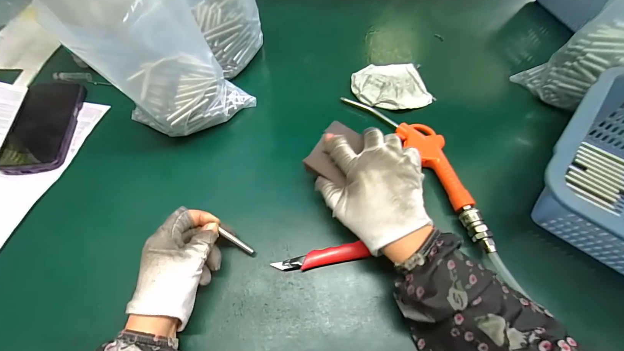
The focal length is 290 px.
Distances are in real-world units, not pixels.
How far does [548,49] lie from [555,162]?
0.368 metres

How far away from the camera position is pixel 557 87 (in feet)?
1.361

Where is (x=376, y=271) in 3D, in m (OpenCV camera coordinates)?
(0.073, 0.109, 0.325)

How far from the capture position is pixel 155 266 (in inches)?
10.51

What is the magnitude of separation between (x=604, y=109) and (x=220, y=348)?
1.755ft

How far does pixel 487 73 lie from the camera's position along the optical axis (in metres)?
0.561

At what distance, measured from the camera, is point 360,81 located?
451 mm

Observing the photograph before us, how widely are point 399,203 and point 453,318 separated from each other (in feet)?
0.350

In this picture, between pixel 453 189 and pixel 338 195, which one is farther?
pixel 453 189

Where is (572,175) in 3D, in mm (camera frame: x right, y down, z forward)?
(336, 1, 373)

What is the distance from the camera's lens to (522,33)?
589 millimetres

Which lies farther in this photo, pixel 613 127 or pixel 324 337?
pixel 613 127

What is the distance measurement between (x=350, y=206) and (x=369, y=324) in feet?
0.402

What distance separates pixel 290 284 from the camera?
0.317 meters

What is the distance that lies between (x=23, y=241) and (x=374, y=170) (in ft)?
1.394

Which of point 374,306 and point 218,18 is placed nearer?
point 374,306

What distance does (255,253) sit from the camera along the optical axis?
1.106 ft

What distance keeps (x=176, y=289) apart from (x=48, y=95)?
0.411 meters

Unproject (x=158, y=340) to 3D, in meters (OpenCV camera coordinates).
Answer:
(-0.134, 0.144, 0.250)

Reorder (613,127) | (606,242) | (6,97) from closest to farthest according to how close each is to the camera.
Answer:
(606,242), (613,127), (6,97)

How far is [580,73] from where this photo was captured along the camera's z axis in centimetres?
38.0

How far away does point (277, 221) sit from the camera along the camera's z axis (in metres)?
0.367

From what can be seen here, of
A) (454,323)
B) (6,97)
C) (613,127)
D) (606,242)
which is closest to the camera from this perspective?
(454,323)
